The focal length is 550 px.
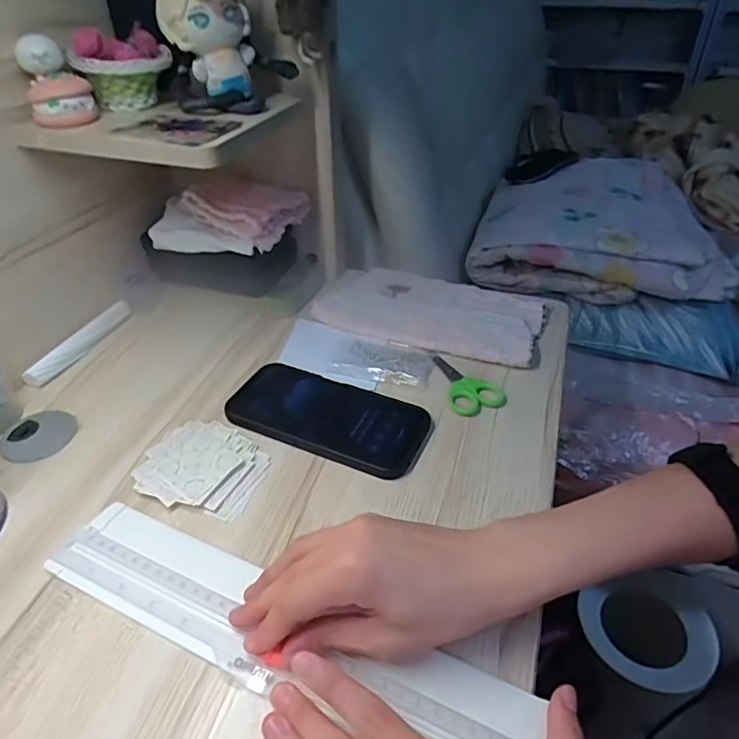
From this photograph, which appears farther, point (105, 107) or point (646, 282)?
point (646, 282)

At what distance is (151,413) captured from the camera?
1.589 feet

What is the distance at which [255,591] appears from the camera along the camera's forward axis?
332 mm

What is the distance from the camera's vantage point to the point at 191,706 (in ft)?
0.980

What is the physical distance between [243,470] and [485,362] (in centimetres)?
25.2

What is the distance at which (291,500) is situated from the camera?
406mm

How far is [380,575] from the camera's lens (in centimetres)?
27.4

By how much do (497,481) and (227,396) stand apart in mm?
246

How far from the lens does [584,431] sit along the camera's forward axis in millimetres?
762

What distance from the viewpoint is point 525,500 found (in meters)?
0.409

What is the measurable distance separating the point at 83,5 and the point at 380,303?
15.48 inches

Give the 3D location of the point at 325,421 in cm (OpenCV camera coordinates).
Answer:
(-3.6, 4.3, 45.2)

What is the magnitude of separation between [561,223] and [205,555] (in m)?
0.833

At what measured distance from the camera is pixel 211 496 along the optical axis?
39.8 centimetres

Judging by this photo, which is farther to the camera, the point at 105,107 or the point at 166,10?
the point at 105,107

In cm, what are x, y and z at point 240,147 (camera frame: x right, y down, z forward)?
(-13.8, -23.7, 58.8)

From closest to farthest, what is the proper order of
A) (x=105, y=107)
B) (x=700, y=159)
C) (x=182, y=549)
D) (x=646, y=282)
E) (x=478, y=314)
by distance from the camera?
(x=182, y=549), (x=105, y=107), (x=478, y=314), (x=646, y=282), (x=700, y=159)

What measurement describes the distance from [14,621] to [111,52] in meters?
0.433

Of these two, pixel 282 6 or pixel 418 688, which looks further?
pixel 282 6

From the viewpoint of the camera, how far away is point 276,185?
609 mm

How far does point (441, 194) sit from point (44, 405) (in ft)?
2.800

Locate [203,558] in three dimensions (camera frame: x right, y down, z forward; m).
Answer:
(-0.109, 0.125, 0.362)

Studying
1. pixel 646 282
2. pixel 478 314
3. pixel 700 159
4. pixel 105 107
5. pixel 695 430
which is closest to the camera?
pixel 105 107
